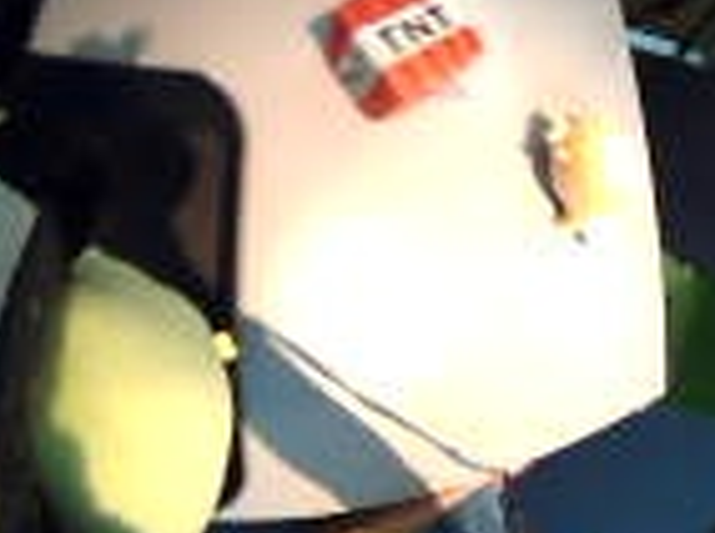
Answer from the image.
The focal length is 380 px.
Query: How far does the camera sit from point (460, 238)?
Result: approx. 40.5 cm
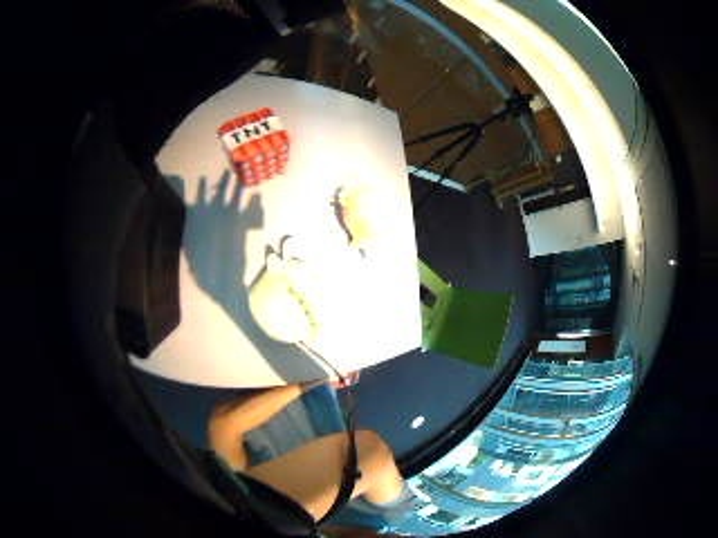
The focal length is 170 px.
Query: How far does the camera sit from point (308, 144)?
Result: approx. 35.6 cm
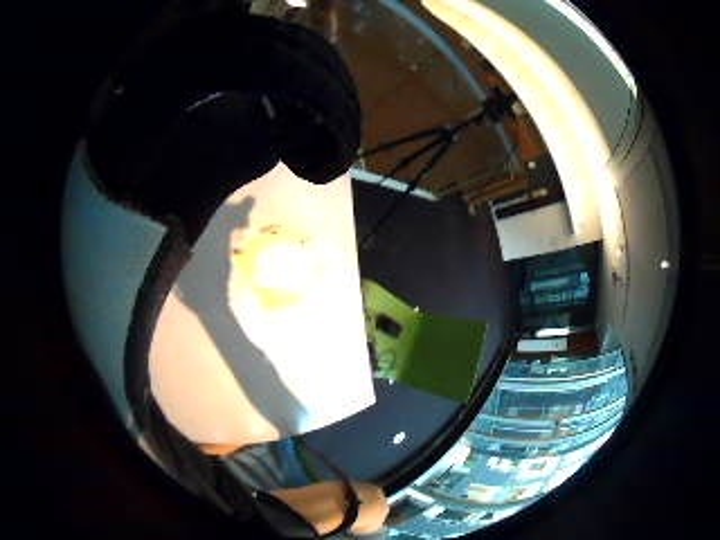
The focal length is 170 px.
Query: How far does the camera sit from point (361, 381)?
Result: approx. 34.0 cm
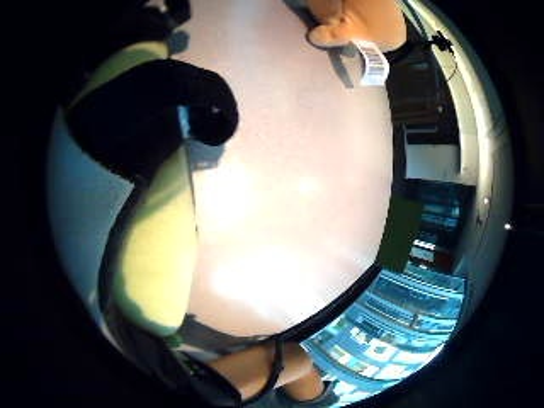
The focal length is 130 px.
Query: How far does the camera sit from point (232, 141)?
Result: approx. 4.8 cm
